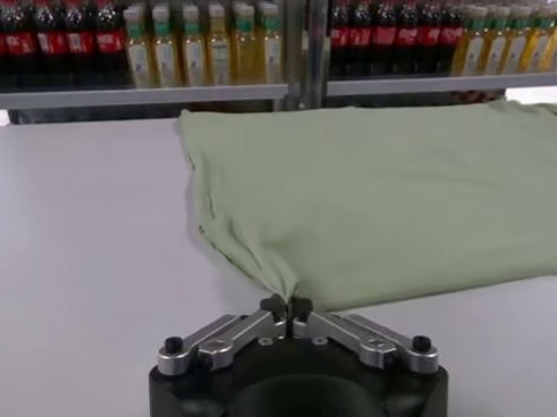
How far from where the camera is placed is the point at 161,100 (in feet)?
3.369

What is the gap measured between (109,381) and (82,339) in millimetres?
37

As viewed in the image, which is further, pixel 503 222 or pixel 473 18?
pixel 473 18

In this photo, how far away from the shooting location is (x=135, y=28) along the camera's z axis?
954 mm

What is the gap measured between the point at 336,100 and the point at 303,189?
1.074 meters

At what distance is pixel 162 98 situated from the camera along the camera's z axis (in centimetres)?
102.1

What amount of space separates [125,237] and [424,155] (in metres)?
0.334

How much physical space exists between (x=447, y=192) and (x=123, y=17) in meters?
0.935

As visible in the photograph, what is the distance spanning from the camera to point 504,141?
1.620 feet

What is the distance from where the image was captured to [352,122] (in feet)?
1.756

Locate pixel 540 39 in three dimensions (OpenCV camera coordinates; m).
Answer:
(0.800, -0.518, 1.180)

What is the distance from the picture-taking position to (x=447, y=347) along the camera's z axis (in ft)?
0.719

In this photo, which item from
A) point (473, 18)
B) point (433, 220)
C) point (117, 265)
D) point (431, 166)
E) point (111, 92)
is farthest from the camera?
point (473, 18)

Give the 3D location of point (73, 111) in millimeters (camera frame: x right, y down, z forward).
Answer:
(-666, -314, 1182)

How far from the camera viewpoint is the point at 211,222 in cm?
31.0

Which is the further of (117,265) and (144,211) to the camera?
(144,211)

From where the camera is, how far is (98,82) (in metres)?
0.993

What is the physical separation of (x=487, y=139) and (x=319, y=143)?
22.2cm

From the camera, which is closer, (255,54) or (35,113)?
(255,54)

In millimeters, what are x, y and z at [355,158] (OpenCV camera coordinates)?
(87, -57, 431)

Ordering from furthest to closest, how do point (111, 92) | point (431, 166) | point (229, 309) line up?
point (111, 92) > point (431, 166) > point (229, 309)

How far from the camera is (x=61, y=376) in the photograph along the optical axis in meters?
0.191

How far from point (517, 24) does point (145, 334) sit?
1.383 meters
